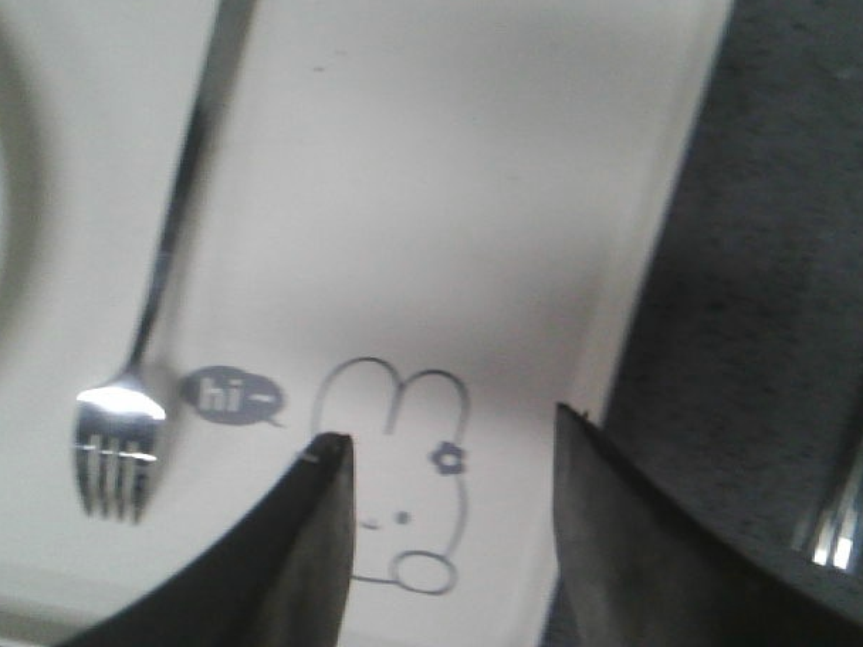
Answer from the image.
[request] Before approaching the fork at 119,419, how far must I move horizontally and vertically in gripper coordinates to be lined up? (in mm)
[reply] Left: 97 millimeters, then down: 35 millimeters
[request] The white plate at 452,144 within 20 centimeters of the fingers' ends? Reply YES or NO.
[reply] YES
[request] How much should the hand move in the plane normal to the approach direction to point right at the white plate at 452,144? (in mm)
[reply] Left: 2 millimeters, then up: 37 millimeters
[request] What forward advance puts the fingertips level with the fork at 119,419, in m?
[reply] Approx. 0.078 meters
